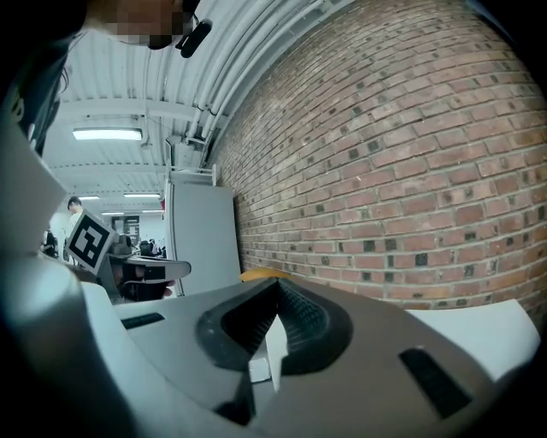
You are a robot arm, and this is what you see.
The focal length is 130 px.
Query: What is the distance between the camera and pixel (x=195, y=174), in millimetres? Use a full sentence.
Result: Pixel (x=195, y=174) sits 1420 millimetres from the camera.
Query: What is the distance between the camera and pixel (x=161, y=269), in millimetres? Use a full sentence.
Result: Pixel (x=161, y=269) sits 143 millimetres from the camera.
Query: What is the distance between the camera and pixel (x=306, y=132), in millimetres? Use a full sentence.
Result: Pixel (x=306, y=132) sits 574 millimetres from the camera.
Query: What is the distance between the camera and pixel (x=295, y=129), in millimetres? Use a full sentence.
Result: Pixel (x=295, y=129) sits 626 millimetres from the camera.
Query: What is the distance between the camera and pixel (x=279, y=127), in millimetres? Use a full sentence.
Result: Pixel (x=279, y=127) sits 719 millimetres from the camera.
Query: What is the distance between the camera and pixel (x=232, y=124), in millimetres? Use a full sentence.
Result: Pixel (x=232, y=124) sits 1300 millimetres from the camera.
